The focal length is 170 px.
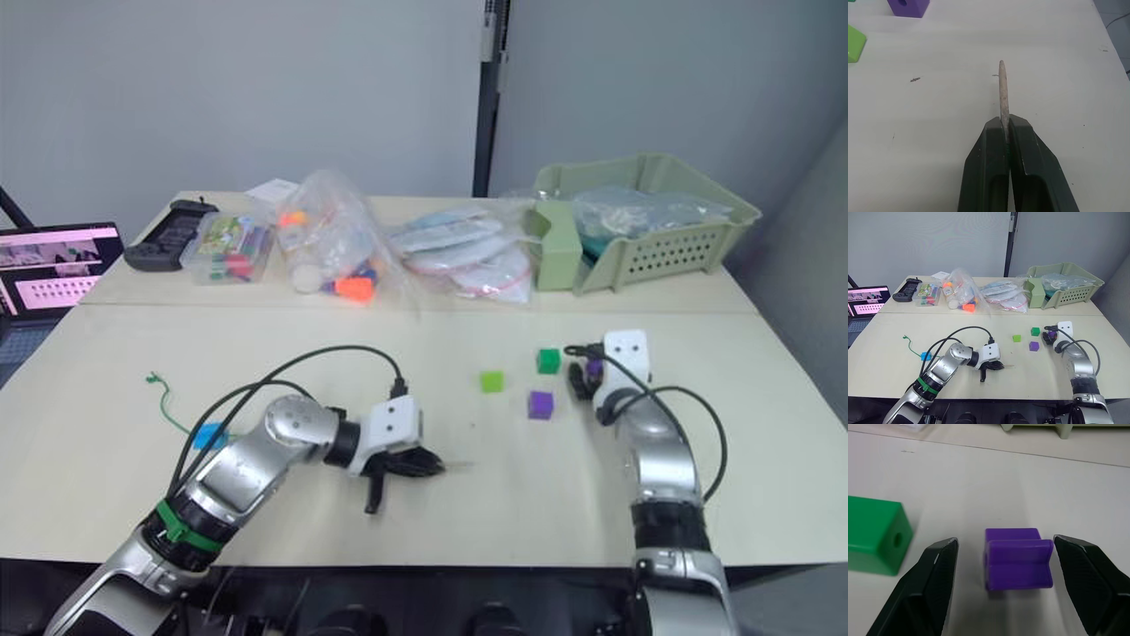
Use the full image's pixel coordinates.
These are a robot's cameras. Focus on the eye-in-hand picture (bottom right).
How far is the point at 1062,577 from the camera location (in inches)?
3.93

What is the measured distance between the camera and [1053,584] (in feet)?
0.321

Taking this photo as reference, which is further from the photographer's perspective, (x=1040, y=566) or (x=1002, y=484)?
(x=1002, y=484)

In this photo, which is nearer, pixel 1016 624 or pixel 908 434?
pixel 1016 624

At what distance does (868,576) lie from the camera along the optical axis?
0.090 m

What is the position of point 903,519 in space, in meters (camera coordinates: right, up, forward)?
(-0.045, 0.005, 0.092)

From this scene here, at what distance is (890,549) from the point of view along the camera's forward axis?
83 millimetres

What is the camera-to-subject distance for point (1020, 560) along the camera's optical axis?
8.2 centimetres

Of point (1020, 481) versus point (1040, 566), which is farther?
point (1020, 481)

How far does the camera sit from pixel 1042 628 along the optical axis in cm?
8.5

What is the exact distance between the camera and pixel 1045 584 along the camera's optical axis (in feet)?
0.254

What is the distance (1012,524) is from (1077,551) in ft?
0.173

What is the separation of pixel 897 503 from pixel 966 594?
0.058 meters

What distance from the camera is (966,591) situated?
0.091 meters

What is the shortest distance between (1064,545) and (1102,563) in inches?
1.05

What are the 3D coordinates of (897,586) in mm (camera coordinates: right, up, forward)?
(-33, -21, 62)

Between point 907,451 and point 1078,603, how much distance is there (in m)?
0.184
